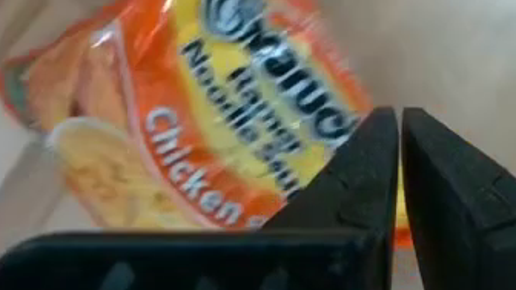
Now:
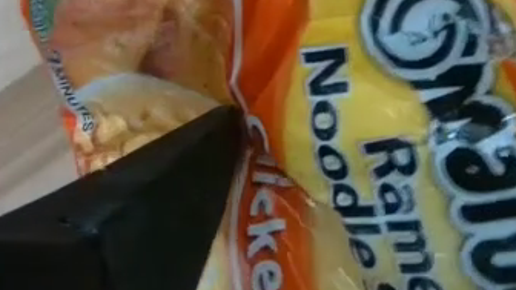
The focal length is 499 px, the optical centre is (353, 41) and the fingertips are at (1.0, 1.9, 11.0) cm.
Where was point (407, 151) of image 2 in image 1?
[246, 71]
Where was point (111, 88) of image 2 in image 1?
[71, 131]
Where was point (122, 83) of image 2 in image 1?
[70, 125]
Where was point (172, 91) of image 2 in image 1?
[97, 124]
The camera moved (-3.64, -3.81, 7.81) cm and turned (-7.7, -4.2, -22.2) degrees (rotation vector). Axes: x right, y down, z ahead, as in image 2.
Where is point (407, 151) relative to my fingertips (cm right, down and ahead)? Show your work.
Match in image 1: (246, 71)
Lens distortion: small
With the camera's turn undone = (246, 71) rotated by (7.7, 4.2, 22.2) degrees = (292, -30)
Disparity in y = -30 - 151 = -181 px
Pixels from centre = -30 - 41 = -71 px
Depth = (focal length * move down - pixels from centre * move ahead) / disparity = (499 * (-3.81) - (-71) * 7.81) / (-181) = (-1901.19 - (-554.51)) / (-181) = -1346.68 / (-181) = 7.4 cm
Right of the camera = (x - centre x) * depth / focal length = (407 - 353) * 7.4 / 499 = 0.8 cm
Down from the camera = (y - centre y) * depth / focal length = (151 - 41) * 7.4 / 499 = 1.6 cm
From the fingertips = (right, down, depth) - fingertips = (0.8, 1.6, 7.4) - (1.0, 1.9, 11.0) = (-0.2, -0.3, -3.6) cm
Is that point where the fingertips would close? maybe
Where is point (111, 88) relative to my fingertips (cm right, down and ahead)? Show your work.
Match in image 1: (71, 131)
Lens distortion: small
With the camera's turn undone = (71, 131) rotated by (7.7, 4.2, 22.2) degrees = (117, -39)
Disparity in y = -39 - 88 = -127 px
Pixels from centre = -39 - 41 = -80 px
Depth = (focal length * move down - pixels from centre * move ahead) / disparity = (499 * (-3.81) - (-80) * 7.81) / (-127) = (-1901.19 - (-624.8)) / (-127) = -1276.39 / (-127) = 10.1 cm
Right of the camera = (x - centre x) * depth / focal length = (111 - 353) * 10.1 / 499 = -4.9 cm
Down from the camera = (y - centre y) * depth / focal length = (88 - 41) * 10.1 / 499 = 1.0 cm
From the fingertips = (right, down, depth) - fingertips = (-4.9, 1.0, 10.1) - (1.0, 1.9, 11.0) = (-5.9, -0.9, -0.9) cm
Is that point where the fingertips would close? no
